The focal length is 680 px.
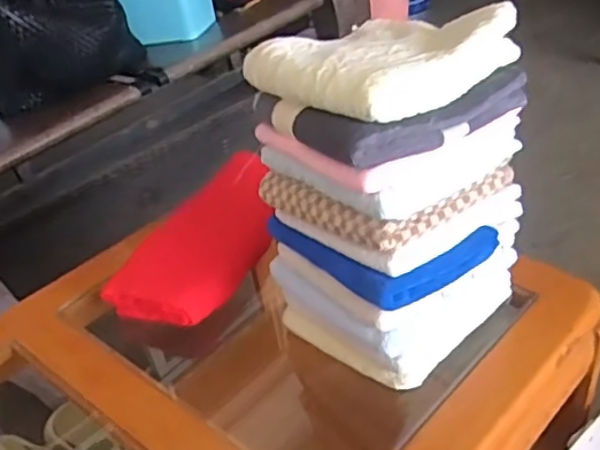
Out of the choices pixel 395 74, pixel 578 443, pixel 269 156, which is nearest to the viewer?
pixel 395 74

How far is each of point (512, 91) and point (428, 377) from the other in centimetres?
28.0

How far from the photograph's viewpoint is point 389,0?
2.22 metres

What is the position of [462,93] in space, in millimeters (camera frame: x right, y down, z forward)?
(136, -109, 570)

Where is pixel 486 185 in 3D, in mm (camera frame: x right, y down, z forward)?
(175, -37, 631)

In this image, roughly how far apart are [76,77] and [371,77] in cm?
107.1

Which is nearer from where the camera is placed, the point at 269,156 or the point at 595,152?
the point at 269,156

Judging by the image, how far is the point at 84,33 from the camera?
1461 mm

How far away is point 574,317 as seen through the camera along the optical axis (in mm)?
697

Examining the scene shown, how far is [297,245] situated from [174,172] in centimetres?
101.9

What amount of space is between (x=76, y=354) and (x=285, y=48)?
412mm

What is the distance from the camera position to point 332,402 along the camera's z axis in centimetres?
75.7

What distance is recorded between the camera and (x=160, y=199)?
5.426 ft

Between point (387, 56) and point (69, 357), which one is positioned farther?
point (69, 357)

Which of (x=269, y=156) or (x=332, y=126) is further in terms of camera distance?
(x=269, y=156)

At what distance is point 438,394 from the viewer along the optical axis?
2.110ft

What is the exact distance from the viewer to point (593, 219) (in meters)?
1.48

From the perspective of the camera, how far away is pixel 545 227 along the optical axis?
5.017 ft

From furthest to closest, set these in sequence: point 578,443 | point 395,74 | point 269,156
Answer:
point 578,443, point 269,156, point 395,74

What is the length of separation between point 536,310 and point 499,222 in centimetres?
14.6

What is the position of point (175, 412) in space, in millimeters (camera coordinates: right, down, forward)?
(-127, 193, 683)

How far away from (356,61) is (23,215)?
1.05 metres

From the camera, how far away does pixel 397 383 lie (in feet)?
2.07
